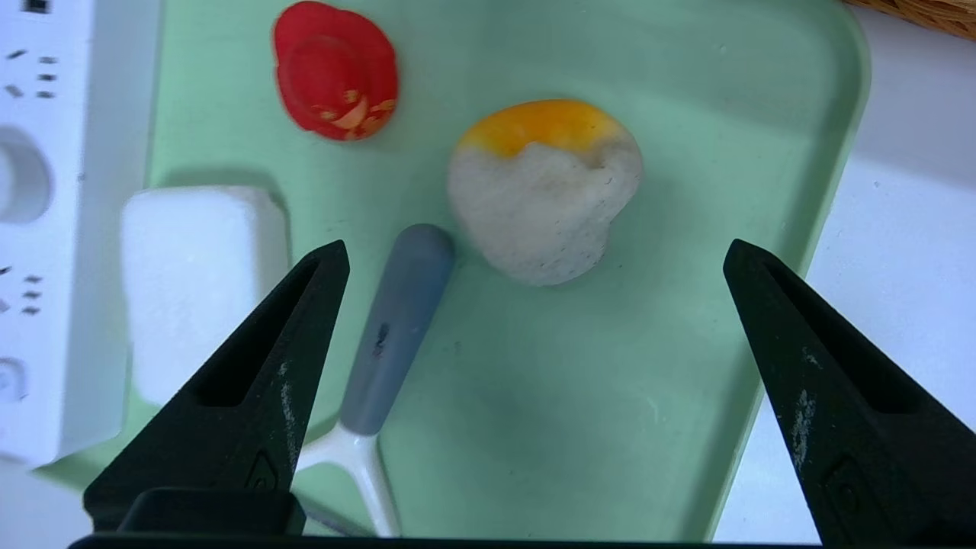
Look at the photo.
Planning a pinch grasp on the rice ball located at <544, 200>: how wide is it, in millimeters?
Roughly 56 millimeters.
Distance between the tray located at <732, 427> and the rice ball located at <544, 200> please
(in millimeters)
About 114 millimeters apart.
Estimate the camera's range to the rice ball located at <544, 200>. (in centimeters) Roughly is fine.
Roughly 15 centimeters from the viewpoint.
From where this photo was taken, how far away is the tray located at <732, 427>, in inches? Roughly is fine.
Roughly 7 inches.
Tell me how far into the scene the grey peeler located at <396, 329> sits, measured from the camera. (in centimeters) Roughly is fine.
Looks like 19 centimeters.
